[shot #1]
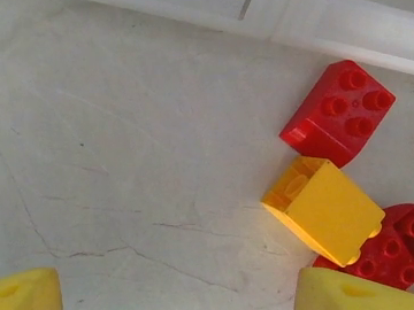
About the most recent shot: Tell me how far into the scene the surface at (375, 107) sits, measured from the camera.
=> 21.9 cm.
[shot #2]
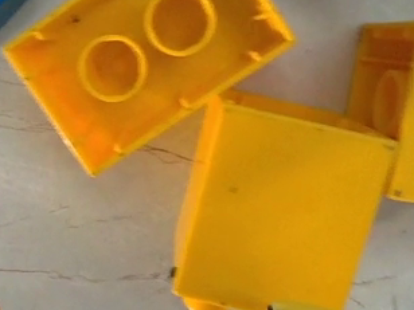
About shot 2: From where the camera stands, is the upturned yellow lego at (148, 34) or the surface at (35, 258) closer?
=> The upturned yellow lego at (148, 34).
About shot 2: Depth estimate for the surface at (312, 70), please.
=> 12.5 cm.
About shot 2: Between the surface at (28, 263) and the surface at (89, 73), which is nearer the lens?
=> The surface at (89, 73).
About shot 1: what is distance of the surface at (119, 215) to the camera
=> 21.7 cm.
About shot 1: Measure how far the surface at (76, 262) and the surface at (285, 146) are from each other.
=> 11.8 cm.
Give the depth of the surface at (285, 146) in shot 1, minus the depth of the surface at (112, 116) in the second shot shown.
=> 12.8 cm.
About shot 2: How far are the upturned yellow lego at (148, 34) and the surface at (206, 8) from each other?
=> 1.2 cm.
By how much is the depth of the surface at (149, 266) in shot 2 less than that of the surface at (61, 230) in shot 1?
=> 7.7 cm.
